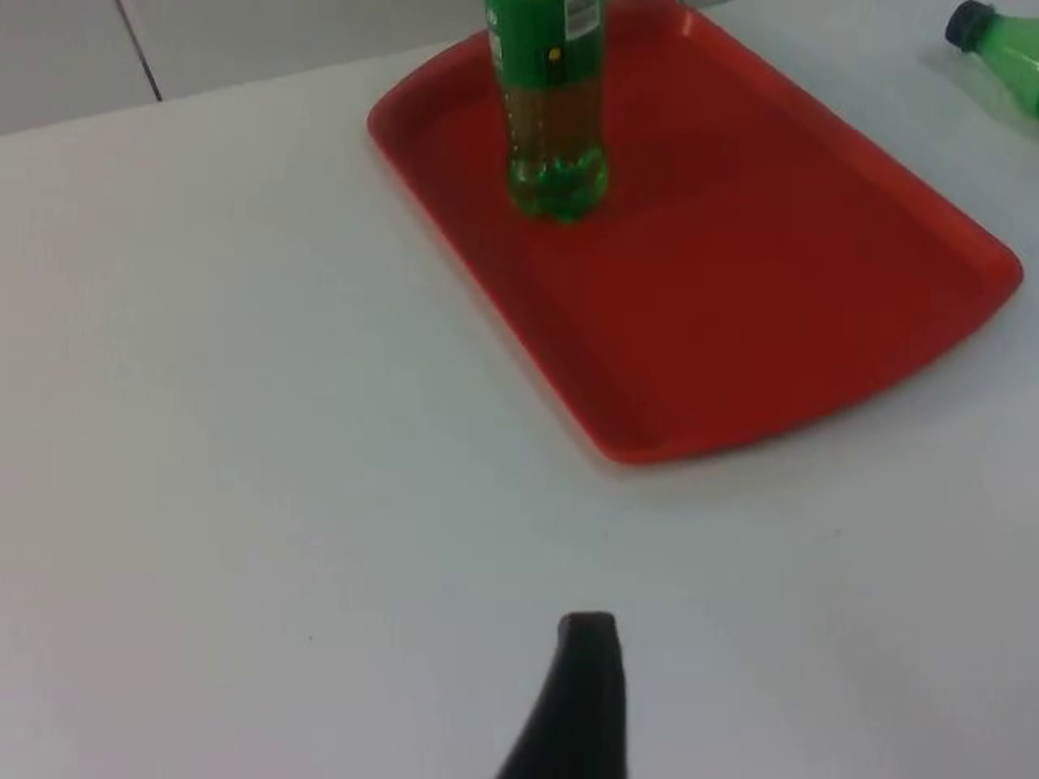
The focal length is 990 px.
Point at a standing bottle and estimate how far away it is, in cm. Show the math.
Position in the image: (551, 114)
Opposite edges: (503, 111), (602, 110)
Size in the image = sqrt((602 - 503)^2 + (111 - 110)^2) = 99 px
Physical size ≈ 5.4 cm
Distance from the camera = focal length * physical size / size in the image = 990 * 5.4 / 99 = 54.0 cm
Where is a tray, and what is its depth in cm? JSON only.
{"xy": [780, 327], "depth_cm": 52.8}
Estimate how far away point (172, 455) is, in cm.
50.2
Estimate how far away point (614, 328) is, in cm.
53.5
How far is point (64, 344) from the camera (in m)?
0.556
